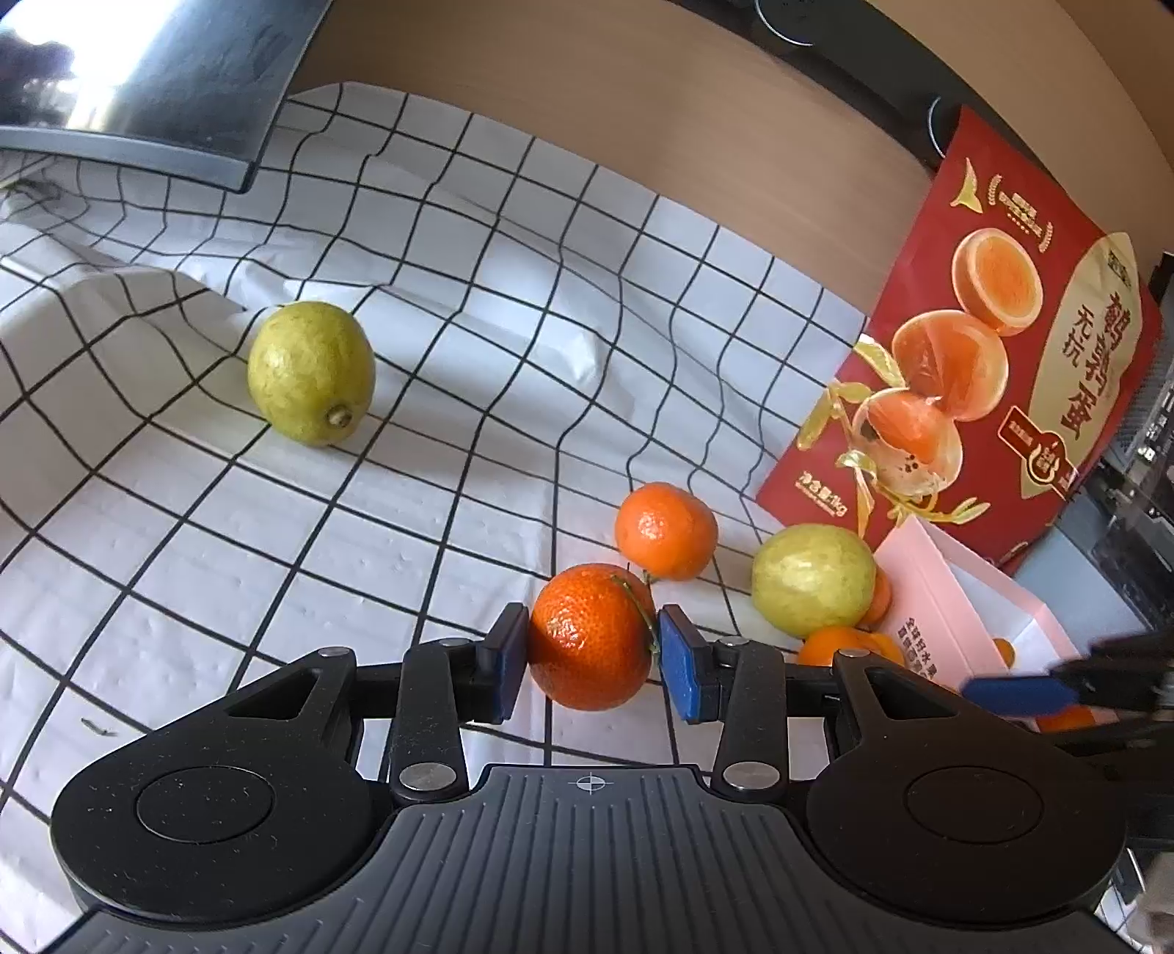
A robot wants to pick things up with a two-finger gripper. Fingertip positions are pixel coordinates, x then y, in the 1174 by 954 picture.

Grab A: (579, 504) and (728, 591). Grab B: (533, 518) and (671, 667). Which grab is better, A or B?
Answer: A

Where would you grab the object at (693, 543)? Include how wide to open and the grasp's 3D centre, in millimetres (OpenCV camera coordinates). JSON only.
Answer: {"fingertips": [[579, 515], [721, 596]], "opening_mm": 77, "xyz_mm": [29, 33, 250]}

